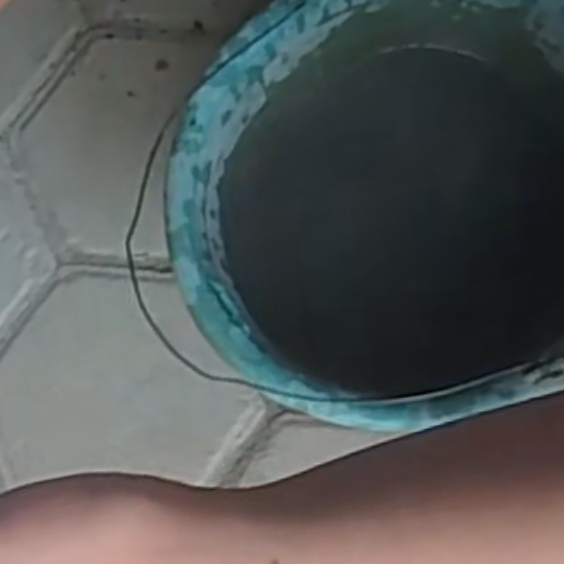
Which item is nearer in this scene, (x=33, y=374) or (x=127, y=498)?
(x=127, y=498)

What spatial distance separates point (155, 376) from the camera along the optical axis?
0.813 meters

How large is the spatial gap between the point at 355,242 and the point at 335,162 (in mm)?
65

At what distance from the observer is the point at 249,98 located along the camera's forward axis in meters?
0.667

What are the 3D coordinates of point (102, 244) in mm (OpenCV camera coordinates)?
(-142, -30, 827)

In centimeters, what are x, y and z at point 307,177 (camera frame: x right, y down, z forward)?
(2.0, -8.2, 80.1)

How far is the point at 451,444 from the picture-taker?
0.370 m

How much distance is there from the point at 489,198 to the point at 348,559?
20.60 inches

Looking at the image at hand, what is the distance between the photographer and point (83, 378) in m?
0.810

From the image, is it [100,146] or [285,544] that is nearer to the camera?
[285,544]

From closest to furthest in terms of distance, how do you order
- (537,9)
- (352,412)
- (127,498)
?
1. (127,498)
2. (352,412)
3. (537,9)

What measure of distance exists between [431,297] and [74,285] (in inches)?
11.01

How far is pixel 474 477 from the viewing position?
0.348 m

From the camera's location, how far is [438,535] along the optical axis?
331 millimetres

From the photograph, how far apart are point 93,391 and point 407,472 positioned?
0.488 m

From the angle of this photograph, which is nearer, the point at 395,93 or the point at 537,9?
the point at 537,9

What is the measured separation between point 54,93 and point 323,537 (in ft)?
1.977

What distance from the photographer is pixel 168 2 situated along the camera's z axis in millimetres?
856

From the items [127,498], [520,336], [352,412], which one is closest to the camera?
[127,498]

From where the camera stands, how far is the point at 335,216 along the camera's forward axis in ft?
2.637

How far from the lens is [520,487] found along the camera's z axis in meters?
0.338

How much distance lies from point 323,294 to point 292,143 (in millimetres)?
119

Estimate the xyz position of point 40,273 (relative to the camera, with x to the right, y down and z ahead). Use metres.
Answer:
(-0.189, -0.007, 0.822)
